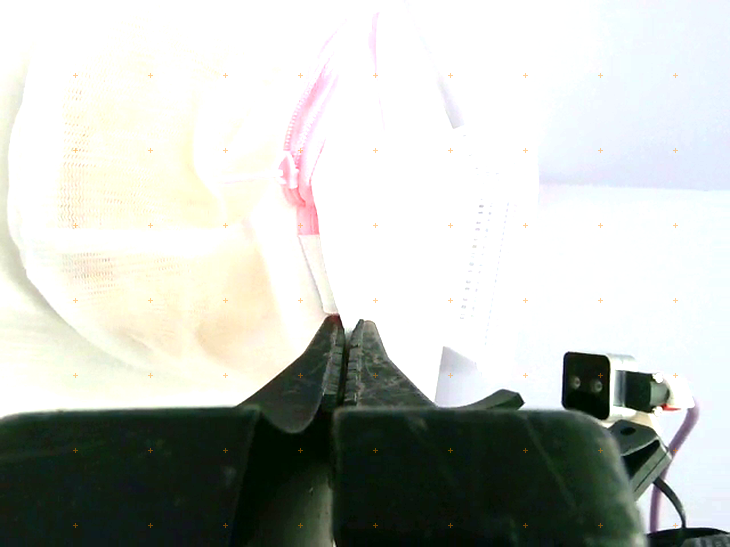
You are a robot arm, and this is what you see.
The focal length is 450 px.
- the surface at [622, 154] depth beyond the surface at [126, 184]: 16.9 inches.
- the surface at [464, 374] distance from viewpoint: 29.2 inches.
